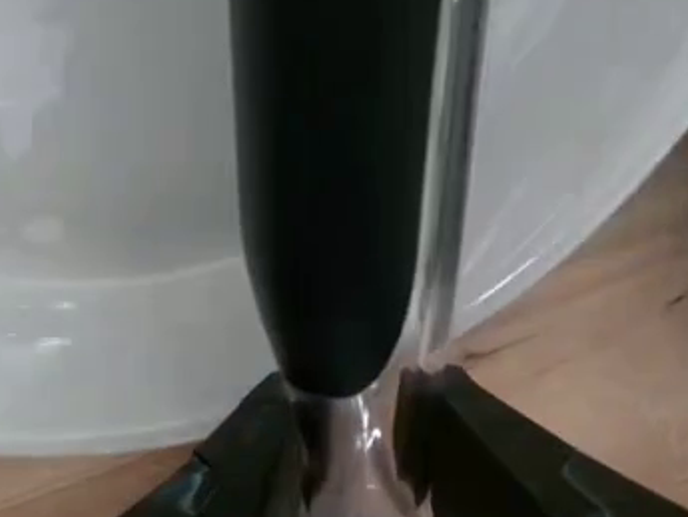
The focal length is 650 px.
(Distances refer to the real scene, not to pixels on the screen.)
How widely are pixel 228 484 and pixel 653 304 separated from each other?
0.137m

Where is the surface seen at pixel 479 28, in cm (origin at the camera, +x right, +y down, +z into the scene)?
(2.5, -4.2, 12.3)

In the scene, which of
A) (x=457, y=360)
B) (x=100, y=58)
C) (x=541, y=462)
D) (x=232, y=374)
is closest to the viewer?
(x=541, y=462)

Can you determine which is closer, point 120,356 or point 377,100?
point 377,100

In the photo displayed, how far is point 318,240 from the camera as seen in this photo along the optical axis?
0.085 metres

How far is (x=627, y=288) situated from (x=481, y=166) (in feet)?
0.190

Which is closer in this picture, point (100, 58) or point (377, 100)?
point (377, 100)

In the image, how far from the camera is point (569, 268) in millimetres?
156

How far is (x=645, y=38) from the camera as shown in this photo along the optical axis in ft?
0.429

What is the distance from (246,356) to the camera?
5.01 inches

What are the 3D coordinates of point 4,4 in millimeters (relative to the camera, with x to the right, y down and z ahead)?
(-55, -41, 101)

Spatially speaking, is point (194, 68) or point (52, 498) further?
point (52, 498)

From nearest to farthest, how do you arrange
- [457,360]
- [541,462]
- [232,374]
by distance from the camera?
[541,462] → [232,374] → [457,360]

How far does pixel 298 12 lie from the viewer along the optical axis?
77 millimetres

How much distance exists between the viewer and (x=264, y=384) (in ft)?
0.313

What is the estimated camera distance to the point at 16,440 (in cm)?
12.3

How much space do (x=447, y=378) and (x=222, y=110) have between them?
0.061 m

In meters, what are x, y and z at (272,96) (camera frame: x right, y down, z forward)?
(-0.009, -0.020, 0.081)

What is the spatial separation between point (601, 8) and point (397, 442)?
0.292 feet

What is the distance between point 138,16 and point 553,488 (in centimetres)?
9.4

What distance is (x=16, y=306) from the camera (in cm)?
11.2

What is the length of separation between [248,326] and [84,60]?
2.22 inches

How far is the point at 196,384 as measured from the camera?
12.8 centimetres
